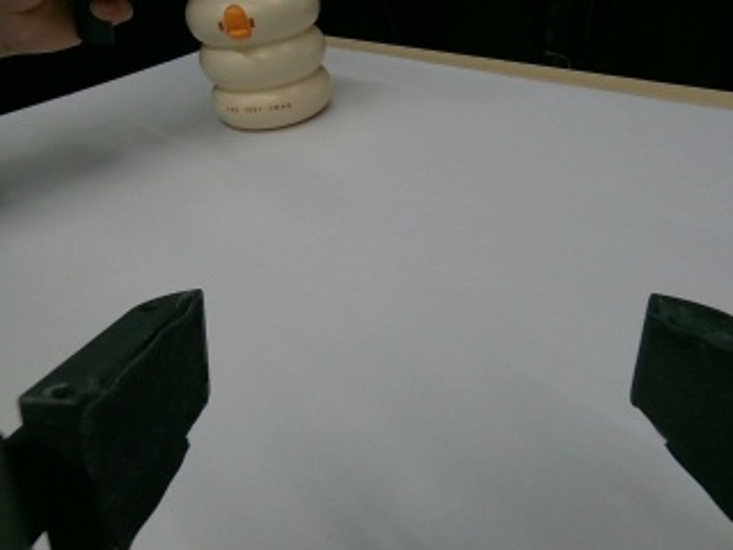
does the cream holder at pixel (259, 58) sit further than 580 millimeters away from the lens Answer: No
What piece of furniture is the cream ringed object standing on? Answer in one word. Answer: Table
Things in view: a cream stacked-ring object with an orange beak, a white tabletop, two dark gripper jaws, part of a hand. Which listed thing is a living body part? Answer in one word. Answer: Hand
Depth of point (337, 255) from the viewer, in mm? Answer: 266
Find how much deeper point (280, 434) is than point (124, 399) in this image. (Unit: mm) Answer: 121
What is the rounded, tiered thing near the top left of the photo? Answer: It is a cream-coloured object shaped like stacked rings, with an orange duck-like bill on its front.
